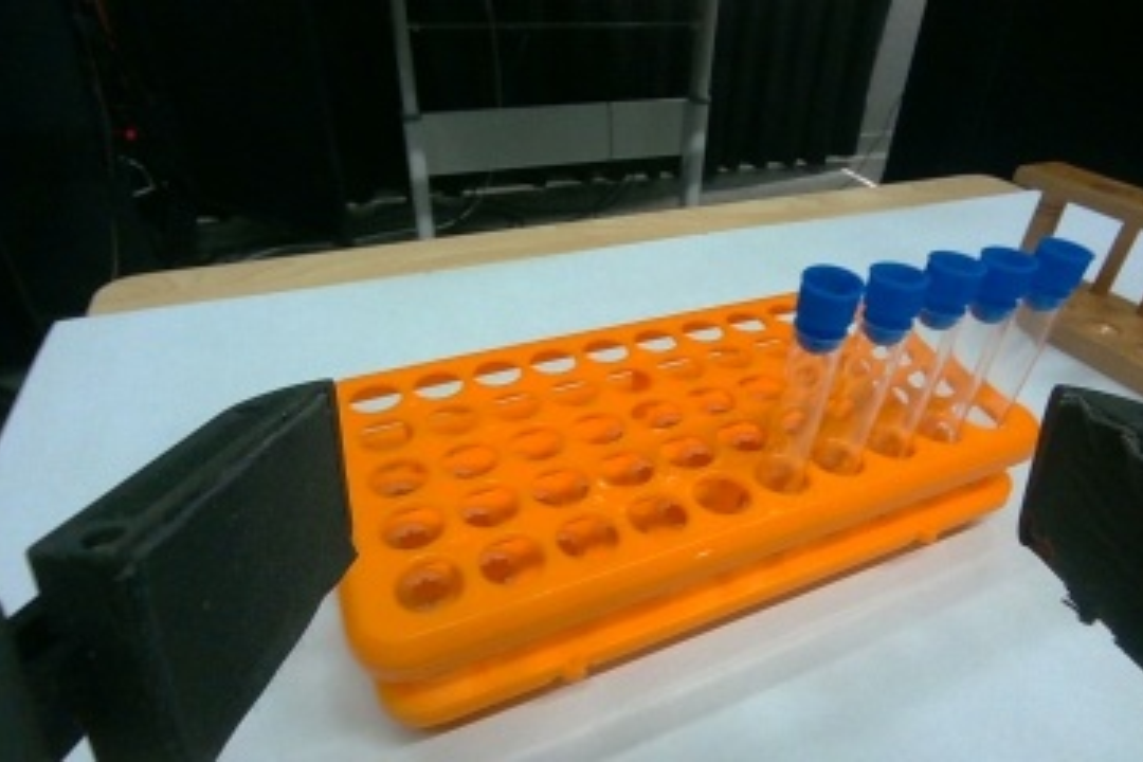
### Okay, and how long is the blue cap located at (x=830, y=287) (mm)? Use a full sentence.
The real-world length of the blue cap located at (x=830, y=287) comes to approximately 24 mm.

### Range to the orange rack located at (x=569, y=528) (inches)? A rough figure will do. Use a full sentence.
The distance from the camera to the orange rack located at (x=569, y=528) is 8 in.

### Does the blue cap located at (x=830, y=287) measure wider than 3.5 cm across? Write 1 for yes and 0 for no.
0

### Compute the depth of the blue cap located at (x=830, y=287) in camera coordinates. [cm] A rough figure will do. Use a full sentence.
The range from the camera to the blue cap located at (x=830, y=287) is 18 cm.

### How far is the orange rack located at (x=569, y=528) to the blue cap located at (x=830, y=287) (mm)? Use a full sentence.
The distance separating the orange rack located at (x=569, y=528) and the blue cap located at (x=830, y=287) is roughly 100 mm.

